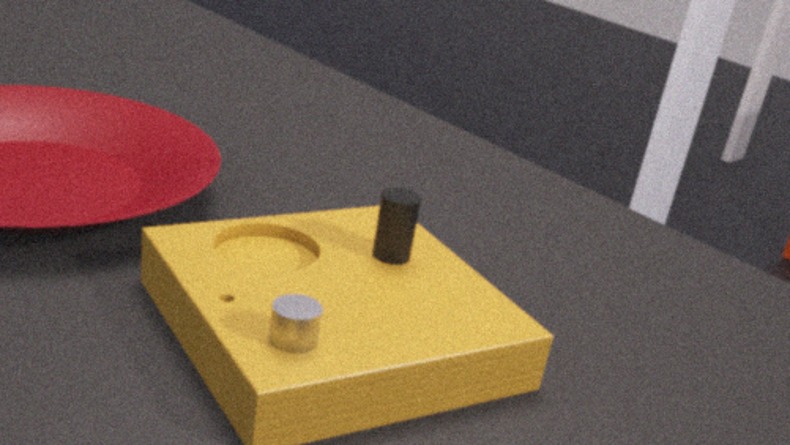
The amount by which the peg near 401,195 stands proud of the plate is 1.2 in.
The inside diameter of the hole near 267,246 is 2.0 in.
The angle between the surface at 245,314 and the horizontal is 0°.
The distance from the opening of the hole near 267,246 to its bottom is 0.3 in.
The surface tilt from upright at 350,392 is 0°.
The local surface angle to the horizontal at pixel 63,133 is 22°.
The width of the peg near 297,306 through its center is 0.8 in.
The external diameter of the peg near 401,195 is 0.7 in.
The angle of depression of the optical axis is 24°.
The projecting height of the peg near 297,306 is 0.6 in.
